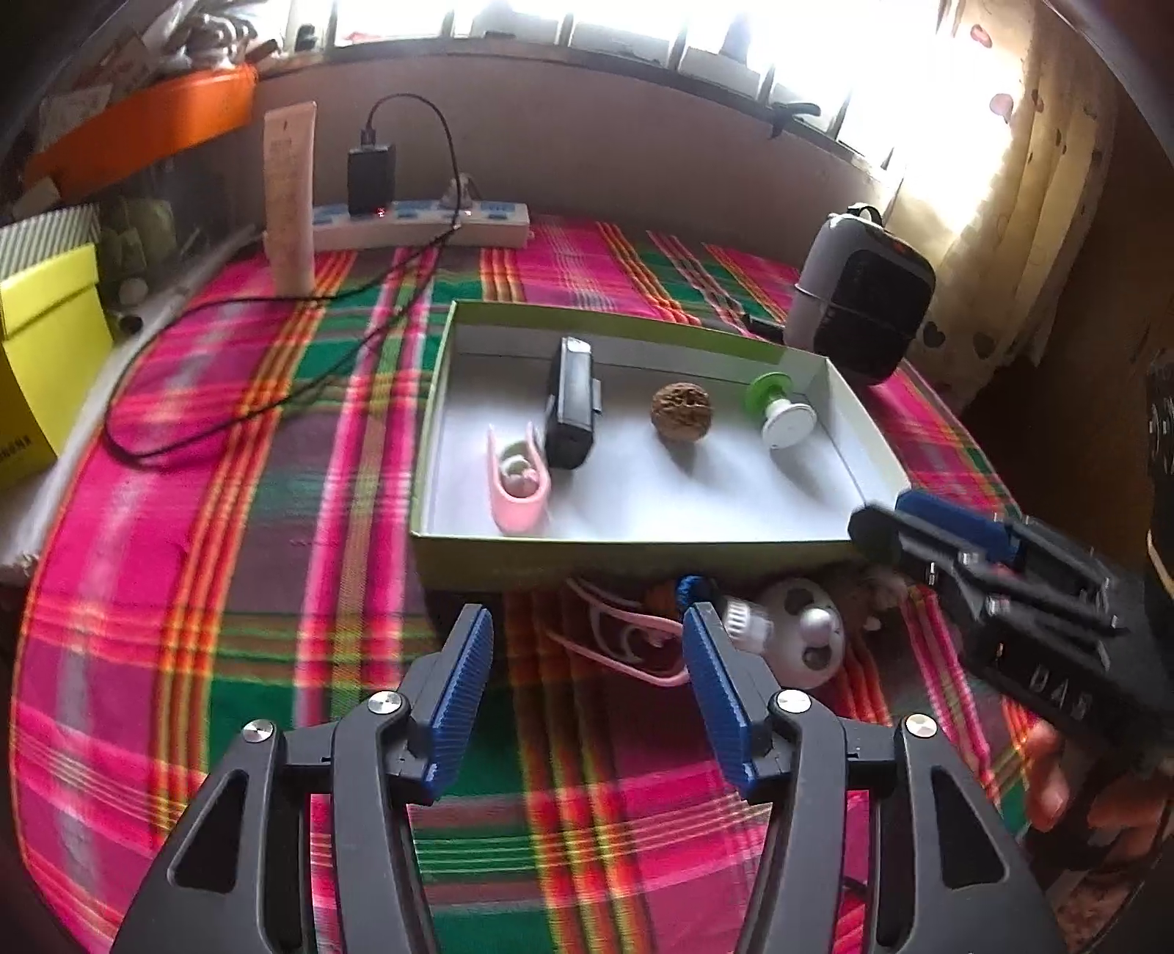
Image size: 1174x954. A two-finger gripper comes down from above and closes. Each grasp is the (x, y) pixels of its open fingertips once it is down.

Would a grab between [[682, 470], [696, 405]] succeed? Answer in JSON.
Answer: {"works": true}

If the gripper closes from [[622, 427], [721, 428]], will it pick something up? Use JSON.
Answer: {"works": true}

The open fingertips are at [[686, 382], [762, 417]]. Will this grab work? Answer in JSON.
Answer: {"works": false, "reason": "finger_hits_object"}

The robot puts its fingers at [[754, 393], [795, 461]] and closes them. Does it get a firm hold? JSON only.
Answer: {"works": true}

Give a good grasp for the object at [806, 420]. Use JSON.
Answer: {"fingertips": [[714, 412], [821, 437]]}

